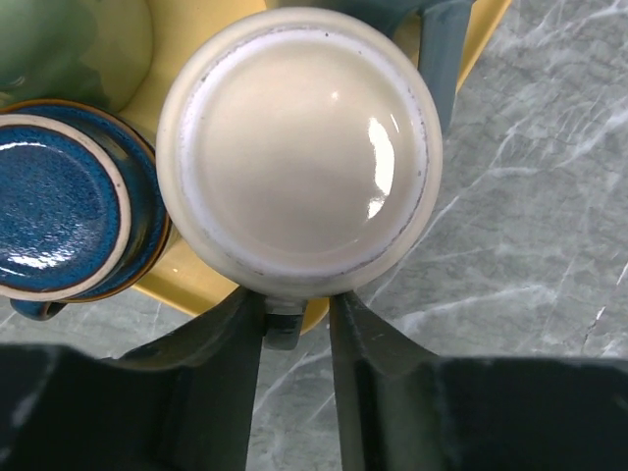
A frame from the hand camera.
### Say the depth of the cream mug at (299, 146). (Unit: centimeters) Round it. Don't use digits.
Ten centimetres.

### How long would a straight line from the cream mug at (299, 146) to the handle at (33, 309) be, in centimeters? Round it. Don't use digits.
Twelve centimetres.

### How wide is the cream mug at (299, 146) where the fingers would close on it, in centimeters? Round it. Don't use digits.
Eight centimetres.

